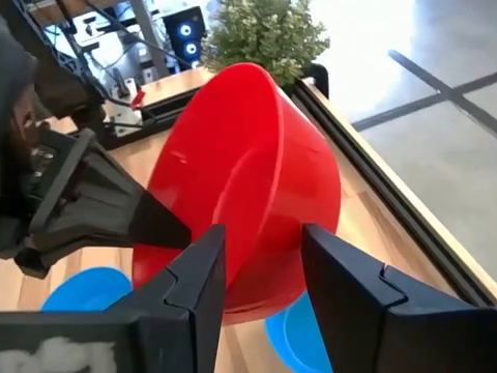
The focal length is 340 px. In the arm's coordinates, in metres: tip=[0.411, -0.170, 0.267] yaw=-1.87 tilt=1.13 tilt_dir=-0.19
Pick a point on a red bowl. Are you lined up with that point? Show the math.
Red bowl: at (251, 175)
Spot straight below the gripper: (272, 243)
Offset right in the image ≈ -0.014 m
Offset up in the image ≈ 0.076 m
Image right, in the arm's axes = (cos(yaw), sin(yaw)) = (cos(-1.87), sin(-1.87)) = (-0.295, -0.956)
Image up, in the arm's axes = (-sin(yaw), cos(yaw)) = (0.956, -0.295)
Move = offset right × image right + offset up × image up = -0.014 × (-0.295, -0.956) + 0.076 × (0.956, -0.295) = (0.077, -0.009) m
New position = tip + move = (0.411, -0.170) + (0.077, -0.009) = (0.488, -0.179) m
Length of the move = √(0.077² + (-0.009)²) = 0.078 m
Lined up (within 0.02 m)? 0.078 ≥ 0.02, so no
